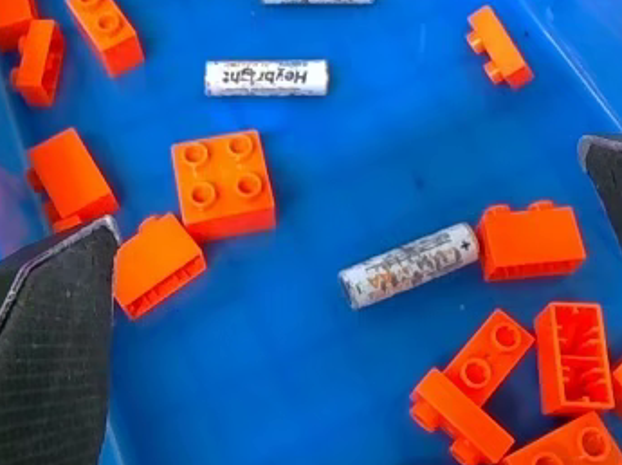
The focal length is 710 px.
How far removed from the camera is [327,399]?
0.708 feet

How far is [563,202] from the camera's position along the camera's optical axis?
0.246 m

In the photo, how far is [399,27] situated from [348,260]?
0.099 metres

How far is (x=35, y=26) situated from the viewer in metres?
0.246

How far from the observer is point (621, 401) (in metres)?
0.210

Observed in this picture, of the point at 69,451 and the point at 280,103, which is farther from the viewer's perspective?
the point at 280,103

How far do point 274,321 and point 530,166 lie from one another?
106 mm

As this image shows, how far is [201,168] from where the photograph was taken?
8.96 inches

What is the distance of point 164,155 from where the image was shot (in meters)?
0.242

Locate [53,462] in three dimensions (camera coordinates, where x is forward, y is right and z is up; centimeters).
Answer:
(7.5, -2.7, -2.4)

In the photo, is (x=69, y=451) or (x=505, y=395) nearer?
(x=69, y=451)

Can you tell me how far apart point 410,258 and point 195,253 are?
67 millimetres

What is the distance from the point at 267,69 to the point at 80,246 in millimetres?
172

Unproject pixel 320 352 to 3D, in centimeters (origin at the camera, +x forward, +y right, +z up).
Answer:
(22.1, 0.3, -3.6)

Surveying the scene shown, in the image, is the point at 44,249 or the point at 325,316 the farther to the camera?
the point at 325,316

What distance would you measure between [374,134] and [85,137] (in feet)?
0.331

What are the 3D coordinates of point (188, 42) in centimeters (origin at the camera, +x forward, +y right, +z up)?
(25.9, -4.6, 7.1)

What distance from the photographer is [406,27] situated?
271 mm

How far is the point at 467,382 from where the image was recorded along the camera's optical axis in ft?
0.679

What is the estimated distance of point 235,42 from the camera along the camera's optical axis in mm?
260
